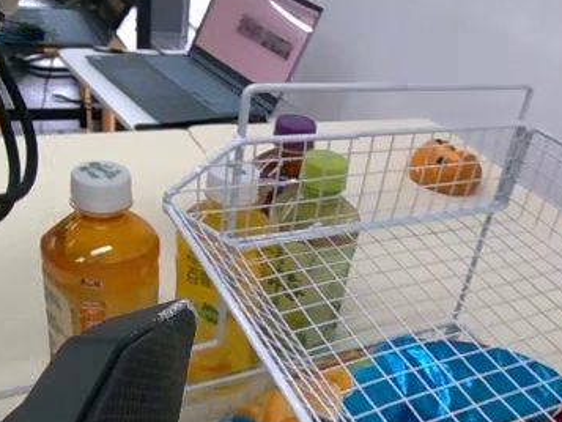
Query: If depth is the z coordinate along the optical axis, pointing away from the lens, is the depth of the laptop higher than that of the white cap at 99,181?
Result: Yes
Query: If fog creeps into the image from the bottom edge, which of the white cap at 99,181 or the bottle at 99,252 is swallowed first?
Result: The bottle
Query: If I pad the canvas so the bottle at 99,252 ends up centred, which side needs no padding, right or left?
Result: Right
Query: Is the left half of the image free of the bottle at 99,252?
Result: No
